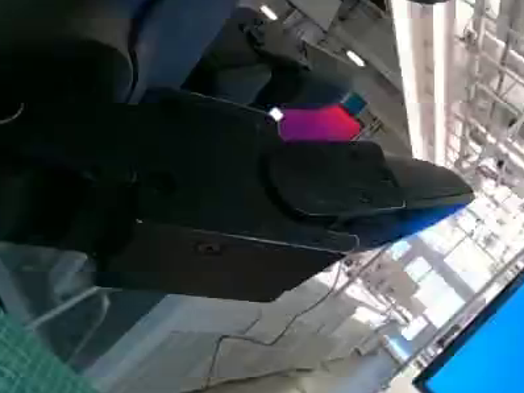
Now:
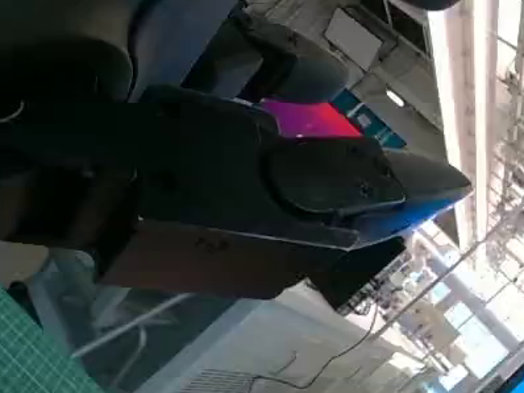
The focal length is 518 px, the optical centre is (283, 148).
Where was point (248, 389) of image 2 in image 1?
[215, 349]
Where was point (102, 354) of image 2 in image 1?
[64, 321]
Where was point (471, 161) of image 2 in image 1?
[431, 120]
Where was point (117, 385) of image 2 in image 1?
[81, 351]
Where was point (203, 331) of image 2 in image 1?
[167, 294]
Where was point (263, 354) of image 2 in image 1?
[229, 314]
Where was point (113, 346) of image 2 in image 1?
[75, 313]
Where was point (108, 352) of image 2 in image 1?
[70, 320]
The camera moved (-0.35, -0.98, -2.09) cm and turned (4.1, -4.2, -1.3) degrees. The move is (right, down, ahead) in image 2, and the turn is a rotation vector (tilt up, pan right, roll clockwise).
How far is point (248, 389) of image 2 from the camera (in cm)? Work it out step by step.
Match in image 1: (215, 349)
Lens distortion: small
Without the rotation = (215, 349) rotated by (-4.1, 4.2, 1.3) degrees = (247, 390)
Parallax in x = 247 - 248 = -1 px, too small to triangulate
Depth: about 154.5 cm
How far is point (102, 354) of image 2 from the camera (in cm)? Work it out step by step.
Match in image 1: (64, 321)
Lens distortion: small
Without the rotation = (64, 321) rotated by (-4.1, 4.2, 1.3) degrees = (98, 353)
Parallax in x = 98 - 102 = -4 px, too small to triangulate
Depth: about 125.5 cm
